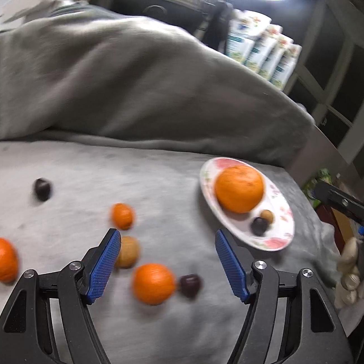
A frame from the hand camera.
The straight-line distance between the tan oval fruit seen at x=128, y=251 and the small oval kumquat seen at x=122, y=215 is 4.0 cm.
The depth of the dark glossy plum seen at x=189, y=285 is 13.7 cm.
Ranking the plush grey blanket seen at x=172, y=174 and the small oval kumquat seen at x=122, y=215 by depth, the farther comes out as the plush grey blanket.
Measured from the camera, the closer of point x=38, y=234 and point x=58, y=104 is point x=38, y=234.
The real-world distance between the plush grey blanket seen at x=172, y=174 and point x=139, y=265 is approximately 14.7 cm.
